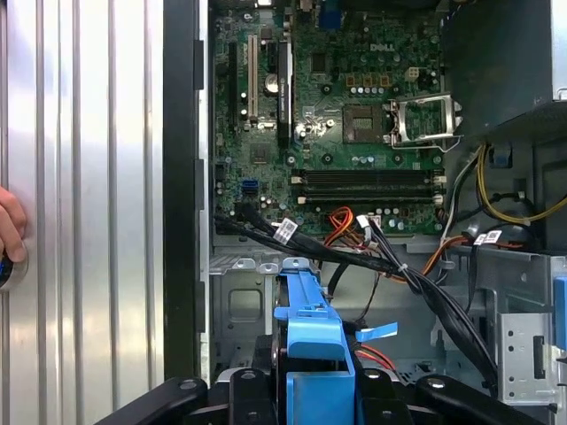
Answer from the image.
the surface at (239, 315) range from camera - 38.2 centimetres.
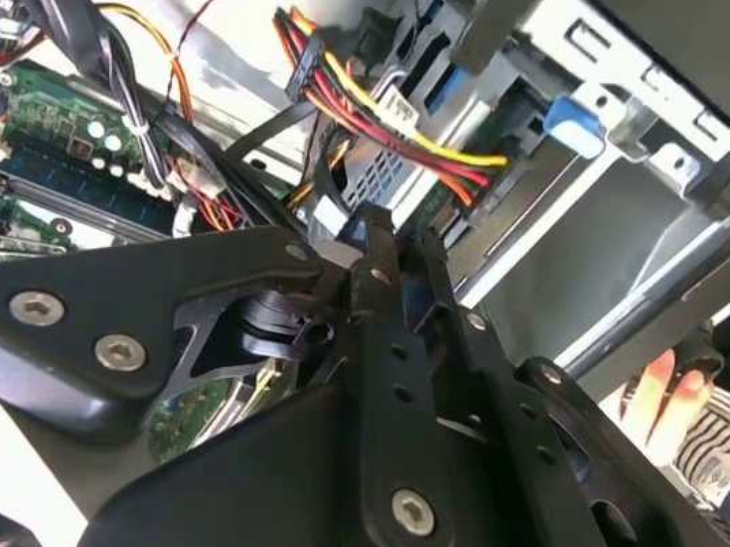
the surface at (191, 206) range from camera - 24.0 centimetres.
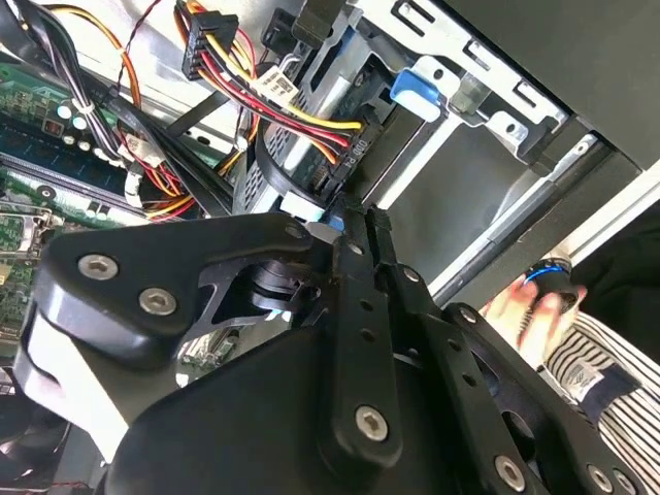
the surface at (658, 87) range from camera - 12.4 centimetres.
